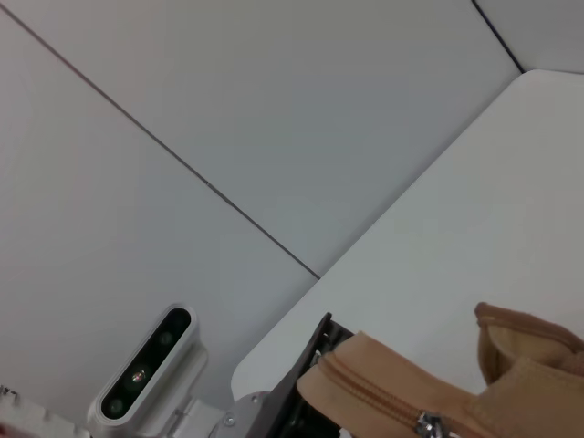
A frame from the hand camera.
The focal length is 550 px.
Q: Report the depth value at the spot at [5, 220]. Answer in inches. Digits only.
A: 25.9
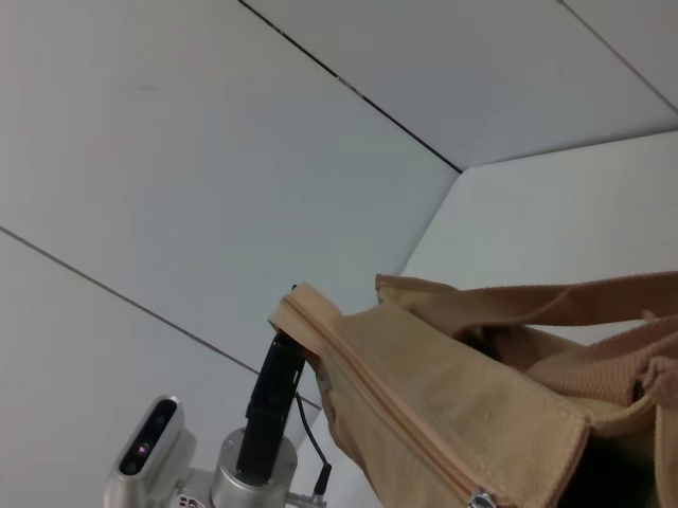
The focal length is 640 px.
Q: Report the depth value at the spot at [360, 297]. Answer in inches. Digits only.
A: 36.0
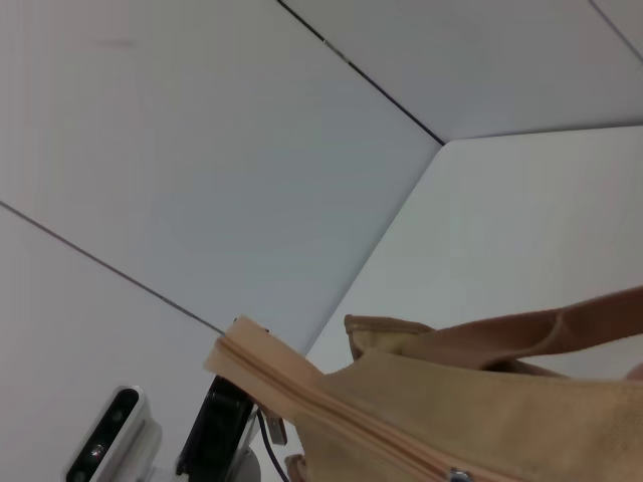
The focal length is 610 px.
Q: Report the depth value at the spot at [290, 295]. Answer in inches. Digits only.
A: 33.5
